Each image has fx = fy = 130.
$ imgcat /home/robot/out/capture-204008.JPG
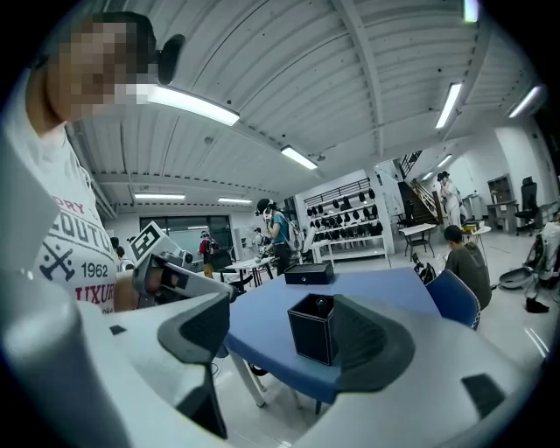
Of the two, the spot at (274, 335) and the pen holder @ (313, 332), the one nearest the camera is the pen holder @ (313, 332).
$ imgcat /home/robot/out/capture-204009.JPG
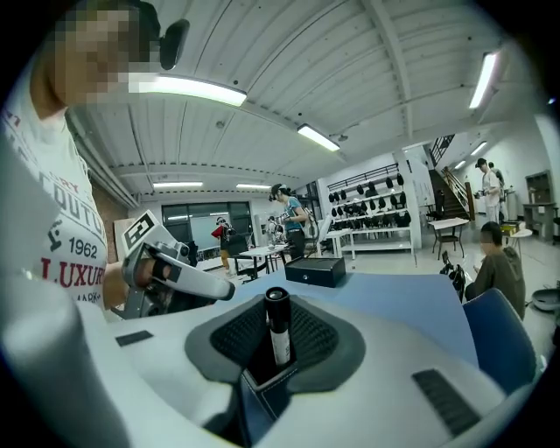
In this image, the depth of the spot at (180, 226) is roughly 361 cm.
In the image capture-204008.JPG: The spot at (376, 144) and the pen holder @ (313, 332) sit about 410 cm from each other.
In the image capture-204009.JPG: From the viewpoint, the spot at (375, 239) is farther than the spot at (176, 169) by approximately 97 cm.
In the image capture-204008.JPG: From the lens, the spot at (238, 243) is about 467 cm away.
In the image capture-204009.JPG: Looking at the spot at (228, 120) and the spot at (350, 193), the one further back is the spot at (350, 193).
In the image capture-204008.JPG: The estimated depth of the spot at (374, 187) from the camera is 306 cm.
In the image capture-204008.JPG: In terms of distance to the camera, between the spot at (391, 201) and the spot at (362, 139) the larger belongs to the spot at (391, 201).
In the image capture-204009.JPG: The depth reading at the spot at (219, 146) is 222 cm.
